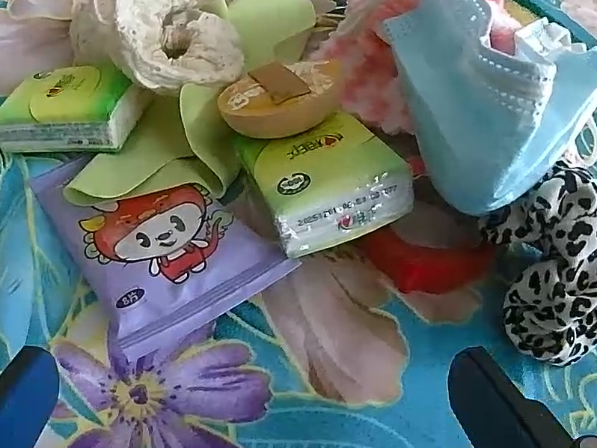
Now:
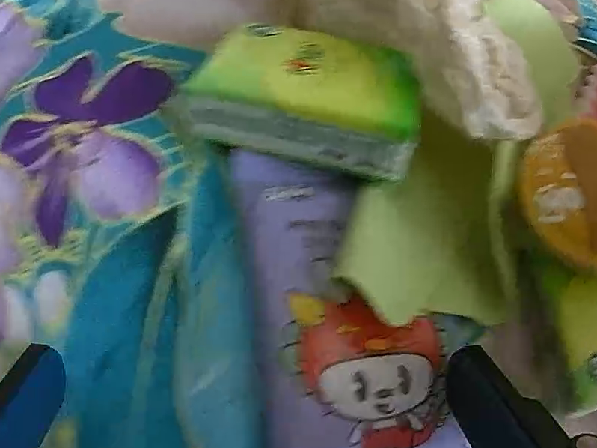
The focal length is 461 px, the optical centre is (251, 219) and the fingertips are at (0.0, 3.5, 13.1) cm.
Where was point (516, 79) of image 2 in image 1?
[220, 48]
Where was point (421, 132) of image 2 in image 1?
[141, 109]
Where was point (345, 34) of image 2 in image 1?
[93, 61]
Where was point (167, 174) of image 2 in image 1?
out of view
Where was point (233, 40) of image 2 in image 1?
[20, 86]
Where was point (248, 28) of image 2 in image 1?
[33, 76]
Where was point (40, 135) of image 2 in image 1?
out of view
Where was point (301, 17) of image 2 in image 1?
[73, 57]
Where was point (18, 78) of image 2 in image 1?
out of view
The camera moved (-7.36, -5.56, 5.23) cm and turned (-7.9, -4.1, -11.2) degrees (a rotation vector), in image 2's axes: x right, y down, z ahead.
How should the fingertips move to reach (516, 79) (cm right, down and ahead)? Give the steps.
Same point in image 1: (220, 48)
Lens distortion: too large to triangulate
Estimated depth ≈ 13.6 cm
Right of the camera ≈ 9.2 cm
Down from the camera ≈ -4.9 cm
From the fingertips = (right, down, depth) − fingertips = (9.2, -4.9, 13.6) − (0.0, 3.5, 13.1) = (9.2, -8.4, 0.5) cm
Between the fingers? no
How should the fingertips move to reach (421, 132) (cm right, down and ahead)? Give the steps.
Same point in image 1: (141, 109)
Lens distortion: small
Corrected for the turn = (141, 109) rotated by (7.9, 4.1, 11.2) degrees = (201, 24)
Shift in x = 201 − 421 = -220 px
Pixels from centre = 201 − 251 = -50 px
Depth = (focal length × move right − pixels from centre × move ahead) ÷ shift = (461 × (-7.36) − (-50) × 5.23) ÷ (-220) = (-3392.96 − (-261.5)) ÷ (-220) = -3131.46 ÷ (-220) = 14.2 cm
Right of the camera ≈ 5.6 cm
Down from the camera ≈ -2.8 cm
From the fingertips = (right, down, depth) − fingertips = (5.6, -2.8, 14.2) − (0.0, 3.5, 13.1) = (5.6, -6.3, 1.1) cm
Between the fingers? no
